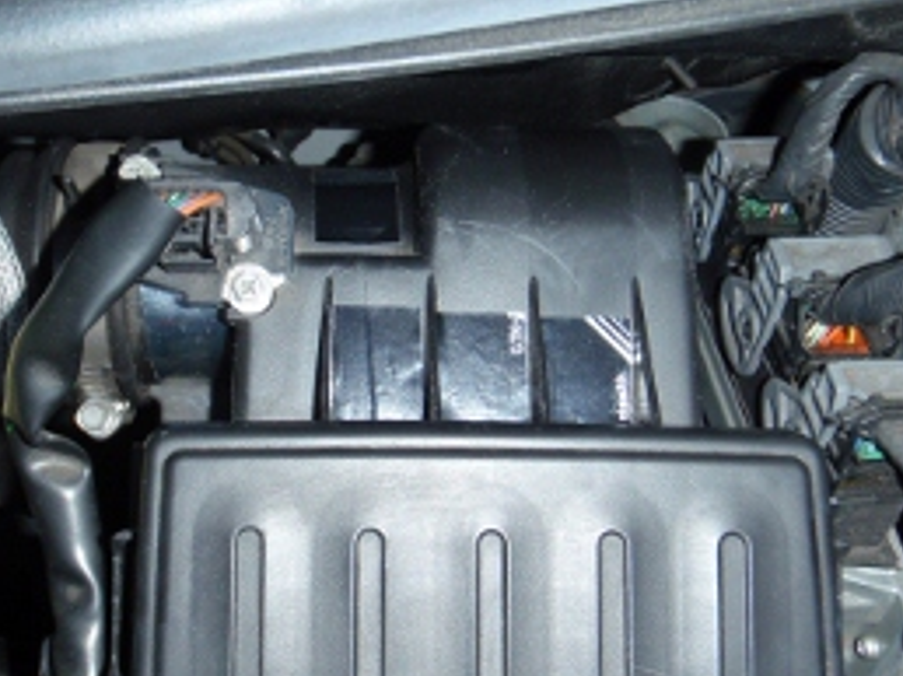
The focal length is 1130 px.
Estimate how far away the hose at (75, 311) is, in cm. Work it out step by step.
Edges: (156, 189), (6, 421)
Physical size ≈ 9.6 cm
Apparent size = √((156 - 6)² + (421 - 189)²) = 276 px
Depth = focal length · physical size / apparent size = 1130 · 9.6 / 276 = 39.3 cm
